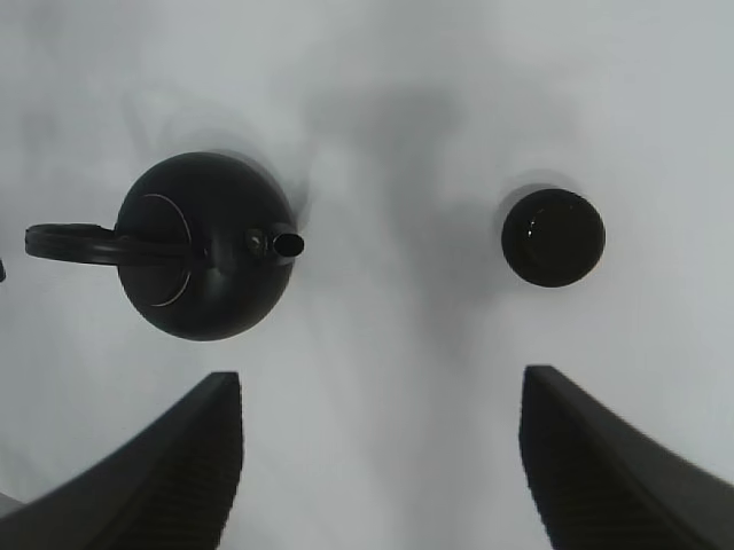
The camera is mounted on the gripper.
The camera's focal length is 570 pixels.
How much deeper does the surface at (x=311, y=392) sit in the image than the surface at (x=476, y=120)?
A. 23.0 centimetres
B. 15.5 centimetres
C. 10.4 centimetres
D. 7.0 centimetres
D
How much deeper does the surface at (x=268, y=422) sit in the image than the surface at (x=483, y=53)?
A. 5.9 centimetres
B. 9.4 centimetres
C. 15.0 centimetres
B
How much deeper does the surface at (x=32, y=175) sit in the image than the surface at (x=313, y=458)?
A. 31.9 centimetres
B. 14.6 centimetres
B
